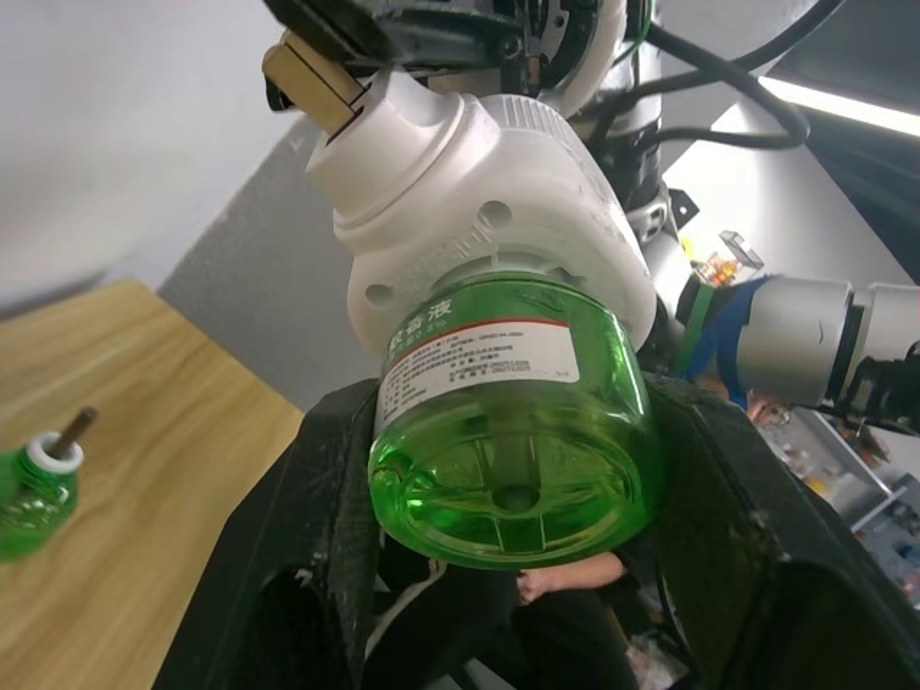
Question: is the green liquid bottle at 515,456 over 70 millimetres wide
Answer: nope

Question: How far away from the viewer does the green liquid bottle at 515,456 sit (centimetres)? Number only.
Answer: 7.2

